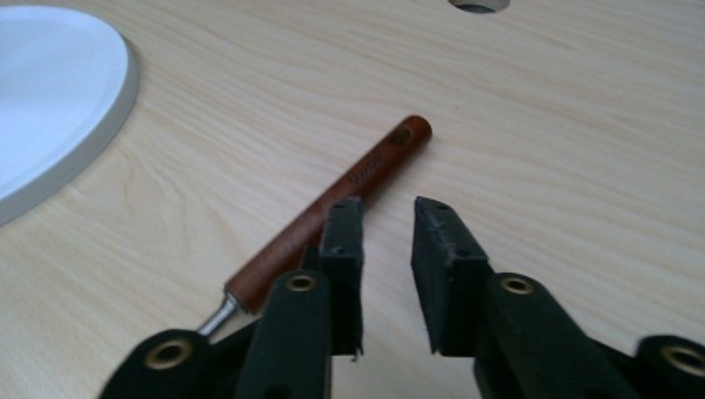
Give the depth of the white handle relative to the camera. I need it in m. I'd need a view that shows the white handle, and this one doesn't.
